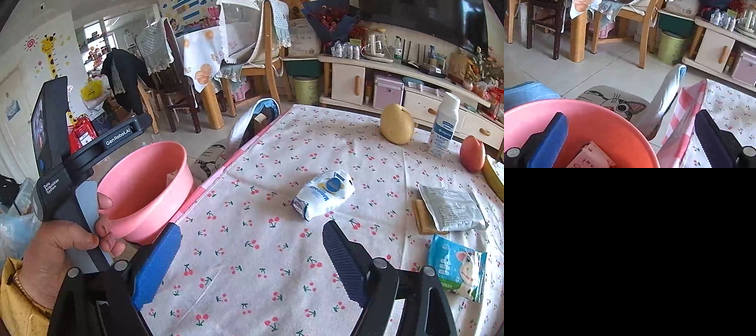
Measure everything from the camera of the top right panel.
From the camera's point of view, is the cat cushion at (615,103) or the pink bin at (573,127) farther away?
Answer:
cat cushion
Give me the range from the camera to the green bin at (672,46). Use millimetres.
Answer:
1498
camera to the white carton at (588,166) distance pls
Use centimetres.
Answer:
24.2
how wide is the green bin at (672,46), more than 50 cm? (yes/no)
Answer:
No.
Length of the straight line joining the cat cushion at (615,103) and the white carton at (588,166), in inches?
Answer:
15.0
